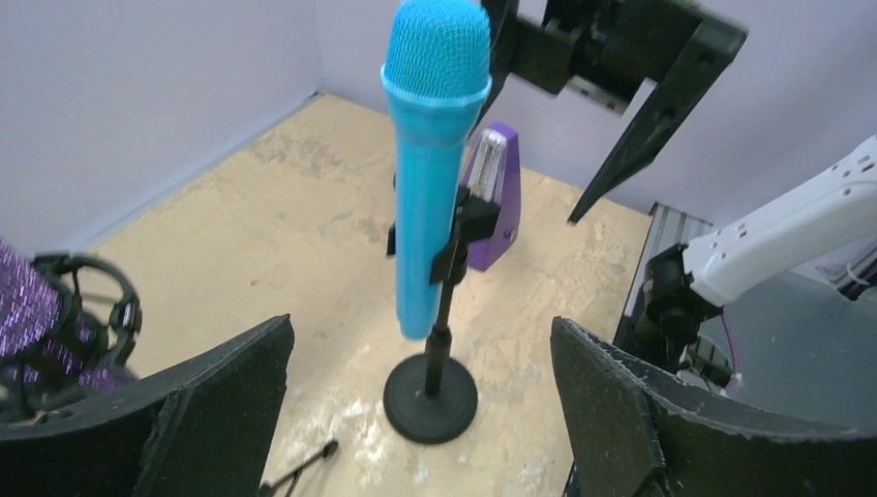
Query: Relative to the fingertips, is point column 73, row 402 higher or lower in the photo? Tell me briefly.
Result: Point column 73, row 402 is lower in the photo.
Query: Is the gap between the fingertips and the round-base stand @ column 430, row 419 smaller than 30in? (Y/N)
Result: Y.
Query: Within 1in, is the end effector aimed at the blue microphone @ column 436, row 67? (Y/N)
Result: N.
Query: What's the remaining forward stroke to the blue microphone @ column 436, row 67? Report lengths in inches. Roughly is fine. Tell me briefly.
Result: Close to 4in.
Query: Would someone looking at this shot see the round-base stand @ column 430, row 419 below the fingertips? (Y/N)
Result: Y.
